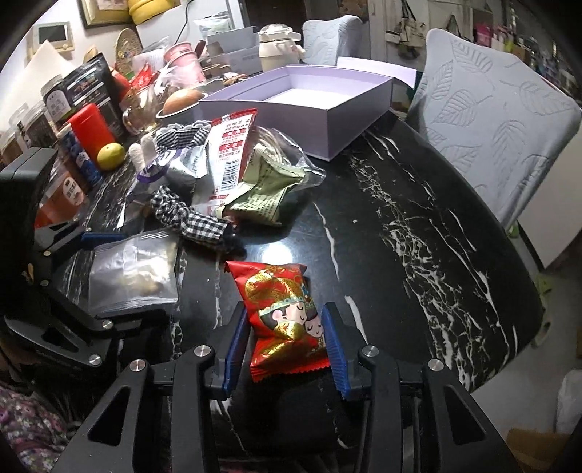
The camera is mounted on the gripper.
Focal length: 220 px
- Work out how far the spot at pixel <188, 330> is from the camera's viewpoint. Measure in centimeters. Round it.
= 14
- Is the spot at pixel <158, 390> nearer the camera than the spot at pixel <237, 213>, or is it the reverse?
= spot at pixel <158, 390>
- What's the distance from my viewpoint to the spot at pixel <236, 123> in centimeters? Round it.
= 20
